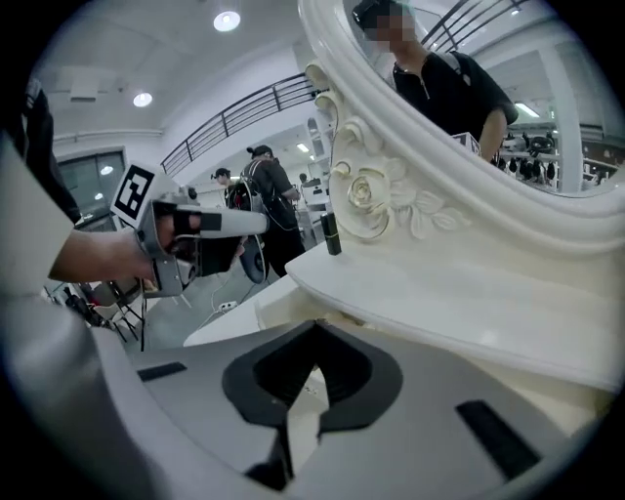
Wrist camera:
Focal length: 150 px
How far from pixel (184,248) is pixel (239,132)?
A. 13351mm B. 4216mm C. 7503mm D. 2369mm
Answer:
B
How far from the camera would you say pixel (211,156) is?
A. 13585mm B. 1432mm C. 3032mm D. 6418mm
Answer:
C
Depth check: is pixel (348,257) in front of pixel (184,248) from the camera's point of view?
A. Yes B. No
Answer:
B
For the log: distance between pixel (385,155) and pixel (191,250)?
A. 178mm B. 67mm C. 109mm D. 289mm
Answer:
D
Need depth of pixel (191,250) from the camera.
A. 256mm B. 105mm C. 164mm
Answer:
C
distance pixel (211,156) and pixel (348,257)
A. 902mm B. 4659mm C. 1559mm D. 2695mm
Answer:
B
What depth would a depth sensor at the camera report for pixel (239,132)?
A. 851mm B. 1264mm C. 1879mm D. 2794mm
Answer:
D
